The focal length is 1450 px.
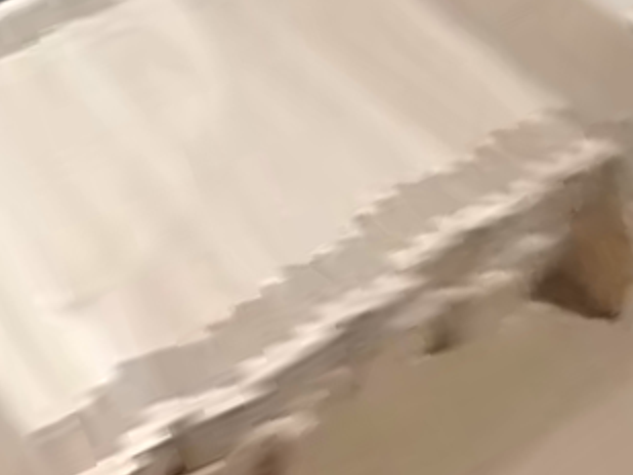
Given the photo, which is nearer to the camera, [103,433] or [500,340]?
[103,433]

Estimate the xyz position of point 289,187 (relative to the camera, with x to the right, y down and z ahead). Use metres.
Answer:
(-0.016, -0.031, 0.901)

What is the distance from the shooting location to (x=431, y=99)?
949 mm

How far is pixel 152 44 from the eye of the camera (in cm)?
98.5

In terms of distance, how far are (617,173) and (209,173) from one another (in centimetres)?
25.8

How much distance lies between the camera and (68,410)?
81.9cm

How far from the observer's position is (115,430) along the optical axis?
0.819 metres

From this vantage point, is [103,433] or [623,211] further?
[623,211]

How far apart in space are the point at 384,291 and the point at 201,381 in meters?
0.115

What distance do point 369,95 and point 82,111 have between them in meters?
0.186

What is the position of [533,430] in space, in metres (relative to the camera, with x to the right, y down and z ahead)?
(0.146, 0.130, 0.973)

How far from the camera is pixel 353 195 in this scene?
893 millimetres

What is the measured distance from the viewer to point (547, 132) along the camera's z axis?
0.915 m

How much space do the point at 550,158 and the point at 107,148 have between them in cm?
27.9

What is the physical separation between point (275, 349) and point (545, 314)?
9.77 inches

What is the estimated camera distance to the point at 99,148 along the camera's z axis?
3.002 ft

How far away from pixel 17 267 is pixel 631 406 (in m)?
0.418

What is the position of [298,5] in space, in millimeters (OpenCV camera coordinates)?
(-13, -164, 1015)

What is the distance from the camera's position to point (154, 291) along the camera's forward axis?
85.5 centimetres

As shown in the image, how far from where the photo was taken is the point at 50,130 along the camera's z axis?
922 millimetres
